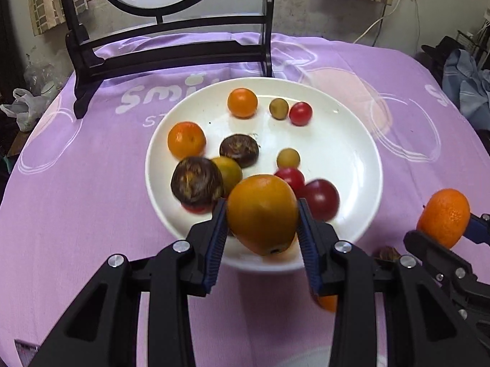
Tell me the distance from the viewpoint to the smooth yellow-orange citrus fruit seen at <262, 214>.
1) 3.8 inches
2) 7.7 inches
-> 1
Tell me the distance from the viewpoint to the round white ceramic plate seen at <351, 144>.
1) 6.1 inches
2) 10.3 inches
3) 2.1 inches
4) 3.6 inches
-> 2
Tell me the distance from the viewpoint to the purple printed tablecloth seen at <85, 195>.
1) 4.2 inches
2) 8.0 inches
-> 2
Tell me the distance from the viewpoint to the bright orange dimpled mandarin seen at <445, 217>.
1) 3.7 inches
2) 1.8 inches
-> 1
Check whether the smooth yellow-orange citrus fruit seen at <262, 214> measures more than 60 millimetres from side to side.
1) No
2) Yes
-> 1
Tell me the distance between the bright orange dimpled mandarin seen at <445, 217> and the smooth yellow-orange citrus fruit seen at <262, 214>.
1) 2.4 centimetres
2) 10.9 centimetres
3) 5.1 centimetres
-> 2
